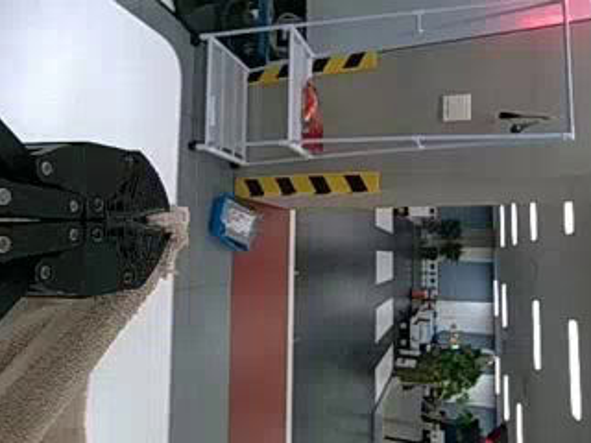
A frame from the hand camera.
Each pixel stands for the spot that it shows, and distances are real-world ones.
The distance from the point at (205, 83) to the point at (274, 344) is 1.72 m.
From where the picture was taken, the point at (470, 159) is about 1.79 m away.
Seen from the camera, the point at (268, 196) lies at a depth of 2.21 m.
The scene depth at the point at (300, 165) is 2.08 m.
Of the point at (274, 344) and the point at (205, 83), the one in front from the camera's view is the point at (205, 83).
In this image, the depth of the point at (174, 338) is roughly 1.75 m.
